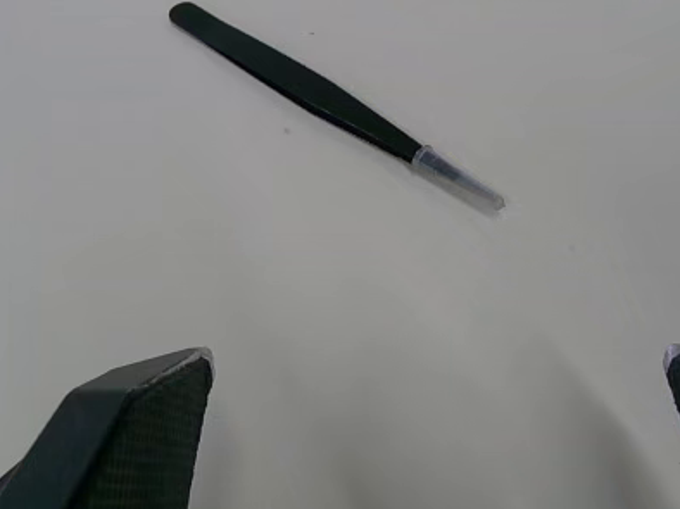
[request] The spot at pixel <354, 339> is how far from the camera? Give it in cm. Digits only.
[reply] 13.5
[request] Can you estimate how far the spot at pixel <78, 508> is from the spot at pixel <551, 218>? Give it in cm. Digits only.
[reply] 11.2
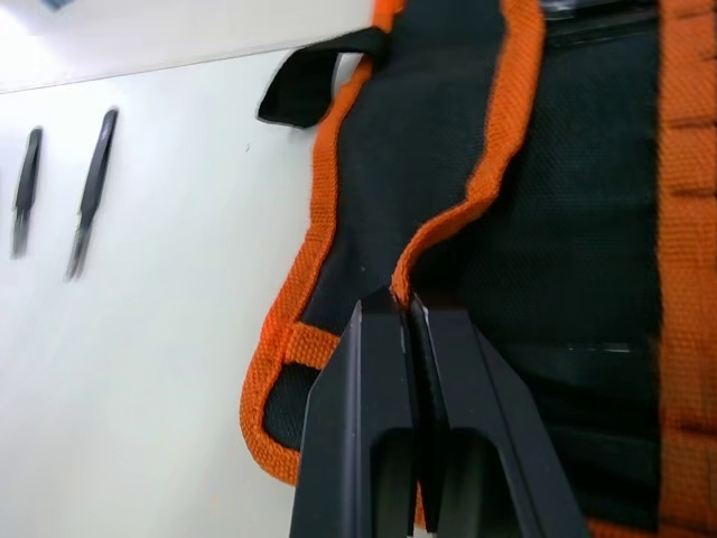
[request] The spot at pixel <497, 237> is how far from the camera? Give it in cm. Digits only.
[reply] 10.3
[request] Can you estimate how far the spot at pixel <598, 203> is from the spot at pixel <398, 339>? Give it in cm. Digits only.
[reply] 5.9
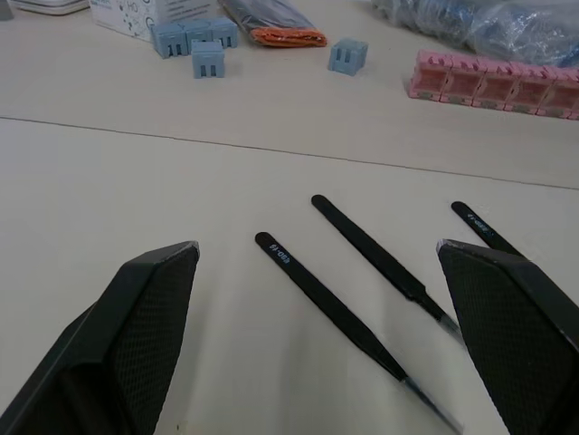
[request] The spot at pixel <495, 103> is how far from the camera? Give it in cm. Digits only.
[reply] 28.6
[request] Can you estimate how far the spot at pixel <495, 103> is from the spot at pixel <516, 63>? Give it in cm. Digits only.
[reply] 3.4
